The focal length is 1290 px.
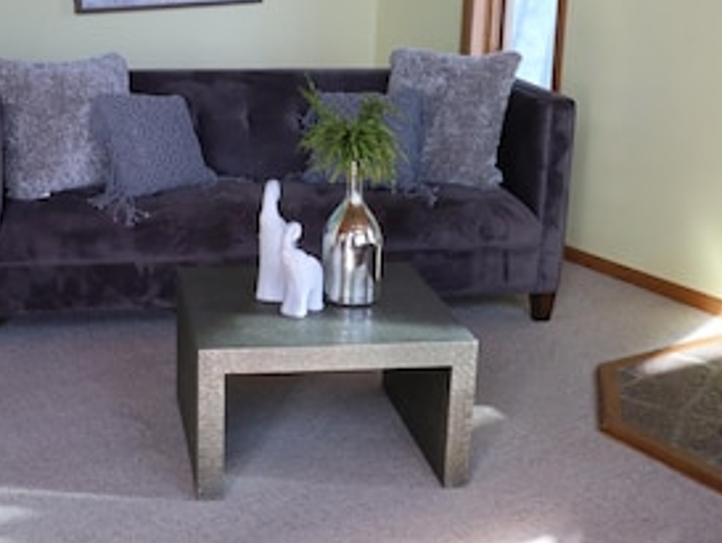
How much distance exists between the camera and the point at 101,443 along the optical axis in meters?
3.53

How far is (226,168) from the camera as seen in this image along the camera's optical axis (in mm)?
4734

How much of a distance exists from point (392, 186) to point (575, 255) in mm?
1183

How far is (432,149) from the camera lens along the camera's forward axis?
467cm

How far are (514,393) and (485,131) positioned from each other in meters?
1.10

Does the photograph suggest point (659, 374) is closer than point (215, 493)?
No

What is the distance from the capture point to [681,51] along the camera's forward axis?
189 inches

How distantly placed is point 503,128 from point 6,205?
181 centimetres

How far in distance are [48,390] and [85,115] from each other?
1.05m

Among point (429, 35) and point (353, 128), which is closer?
point (353, 128)

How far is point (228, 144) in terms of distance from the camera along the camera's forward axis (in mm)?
4729

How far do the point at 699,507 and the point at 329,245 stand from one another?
114 centimetres

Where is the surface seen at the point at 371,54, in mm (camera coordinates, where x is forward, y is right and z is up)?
(6483, 53, 1094)

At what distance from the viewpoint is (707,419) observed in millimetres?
3841

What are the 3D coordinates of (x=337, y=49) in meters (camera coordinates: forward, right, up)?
(6.38, -0.12, 1.10)

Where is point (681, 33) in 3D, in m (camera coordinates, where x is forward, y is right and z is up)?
(4.79, 1.18, 0.88)

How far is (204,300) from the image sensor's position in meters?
3.44

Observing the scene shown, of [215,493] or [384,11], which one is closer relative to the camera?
[215,493]

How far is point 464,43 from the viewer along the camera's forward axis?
5816 mm

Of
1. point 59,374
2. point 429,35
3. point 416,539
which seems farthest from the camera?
point 429,35

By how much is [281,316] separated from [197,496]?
50cm

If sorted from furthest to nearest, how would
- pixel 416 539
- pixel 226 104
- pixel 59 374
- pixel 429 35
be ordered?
1. pixel 429 35
2. pixel 226 104
3. pixel 59 374
4. pixel 416 539

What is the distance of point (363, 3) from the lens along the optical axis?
6397mm
